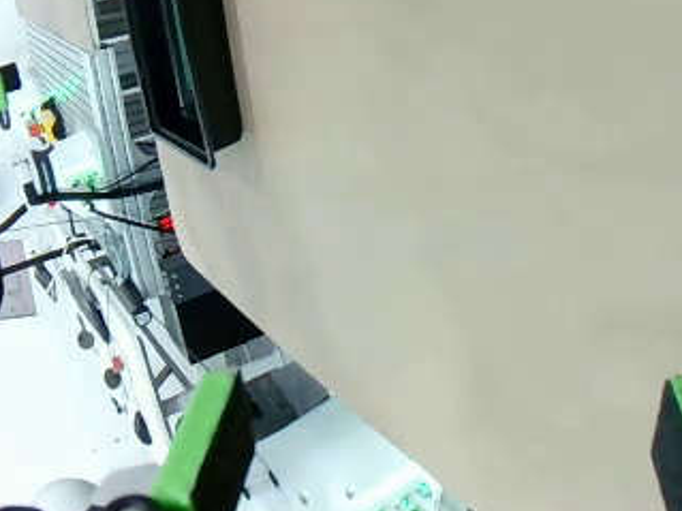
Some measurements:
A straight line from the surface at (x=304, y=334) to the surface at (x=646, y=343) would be 31.0 cm long.
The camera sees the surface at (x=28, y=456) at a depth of 275.4 cm.
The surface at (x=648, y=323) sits 25.1 cm from the camera.
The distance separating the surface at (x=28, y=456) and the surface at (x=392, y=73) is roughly 286.0 cm.
